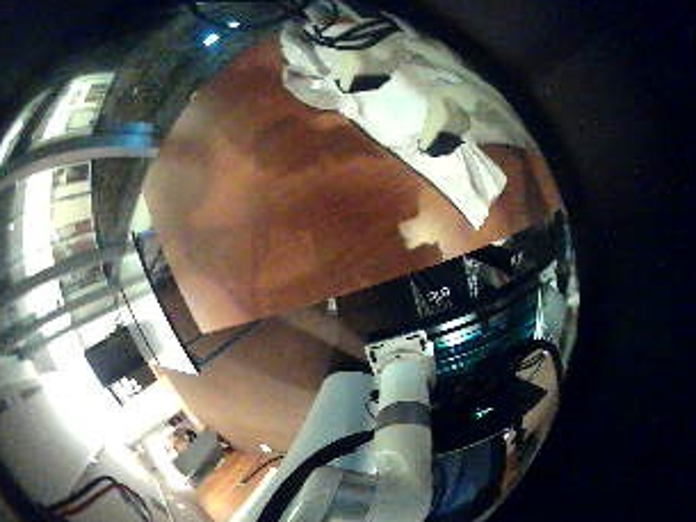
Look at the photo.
<question>Who's farther from the camera here, point (227,400) or point (332,345)? Answer in JSON.</question>
<answer>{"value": "point (227,400)"}</answer>
<question>Measure the straight-line distance from point (332,345) to point (227,400). Report lengths in centimetres. Answer in JSON.</question>
<answer>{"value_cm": 240.4}</answer>
<question>From the camera's point of view, is point (222,297) or point (254,418) farther away? Answer in JSON.</question>
<answer>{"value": "point (254,418)"}</answer>
<question>In terms of distance to the camera, which is greater: point (208,208) or point (268,429)? Answer in JSON.</question>
<answer>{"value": "point (268,429)"}</answer>
